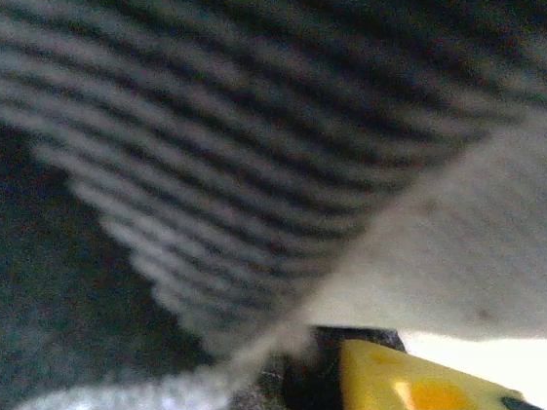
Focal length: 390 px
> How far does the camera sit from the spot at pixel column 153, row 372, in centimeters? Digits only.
5.4
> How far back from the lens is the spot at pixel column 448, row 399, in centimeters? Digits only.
6.9
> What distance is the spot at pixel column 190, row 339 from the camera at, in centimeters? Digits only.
5.8
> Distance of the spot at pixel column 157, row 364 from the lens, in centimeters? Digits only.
5.5
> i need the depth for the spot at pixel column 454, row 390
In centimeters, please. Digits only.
6.8
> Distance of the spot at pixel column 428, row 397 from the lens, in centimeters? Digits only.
7.1
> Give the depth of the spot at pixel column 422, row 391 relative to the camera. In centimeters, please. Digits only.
7.1
